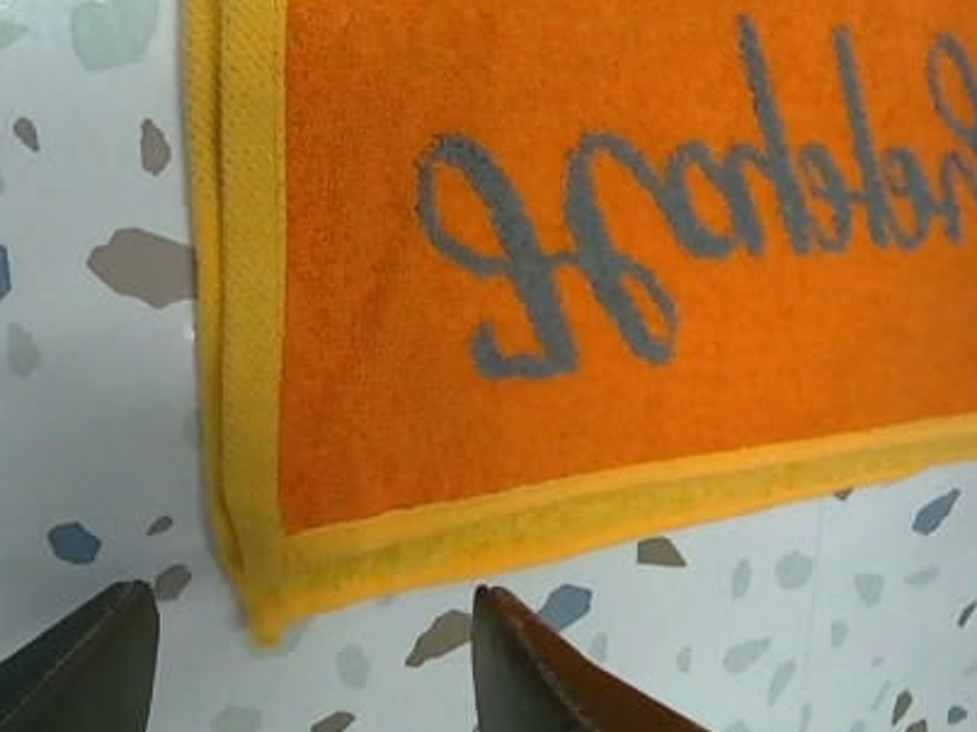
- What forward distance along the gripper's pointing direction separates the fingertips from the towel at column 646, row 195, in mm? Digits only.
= 85
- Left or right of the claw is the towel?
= right
